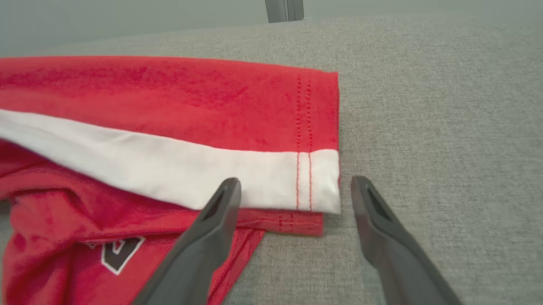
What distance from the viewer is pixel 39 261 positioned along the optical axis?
0.105 m

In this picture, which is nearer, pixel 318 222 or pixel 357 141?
pixel 318 222

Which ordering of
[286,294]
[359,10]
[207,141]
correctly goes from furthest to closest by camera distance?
[359,10] > [207,141] > [286,294]

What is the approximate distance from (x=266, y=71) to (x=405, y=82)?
9.9cm

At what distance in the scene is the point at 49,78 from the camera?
14.4 cm

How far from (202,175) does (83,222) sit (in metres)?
0.050

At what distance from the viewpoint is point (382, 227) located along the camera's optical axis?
0.078m

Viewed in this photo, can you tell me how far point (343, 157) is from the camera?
0.458 feet

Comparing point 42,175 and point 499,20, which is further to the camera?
point 499,20

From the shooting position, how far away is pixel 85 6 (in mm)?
593

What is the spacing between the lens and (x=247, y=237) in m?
0.115

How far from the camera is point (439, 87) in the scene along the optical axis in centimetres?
16.8

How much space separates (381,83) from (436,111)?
39 mm

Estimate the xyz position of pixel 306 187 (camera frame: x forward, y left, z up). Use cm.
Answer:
(10.4, -1.4, -1.3)

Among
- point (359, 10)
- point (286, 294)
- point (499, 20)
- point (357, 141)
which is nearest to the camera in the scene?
point (286, 294)

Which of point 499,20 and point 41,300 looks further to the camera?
point 499,20

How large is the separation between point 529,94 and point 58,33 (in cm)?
84.6

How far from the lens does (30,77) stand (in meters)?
0.145

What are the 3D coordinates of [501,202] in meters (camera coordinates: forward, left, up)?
(0.112, -0.100, -0.022)

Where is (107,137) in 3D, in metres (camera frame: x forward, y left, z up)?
(0.124, 0.072, 0.006)

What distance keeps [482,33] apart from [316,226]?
22.5 cm

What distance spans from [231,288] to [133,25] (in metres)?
0.662

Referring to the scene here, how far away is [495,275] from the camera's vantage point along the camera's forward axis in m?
0.094
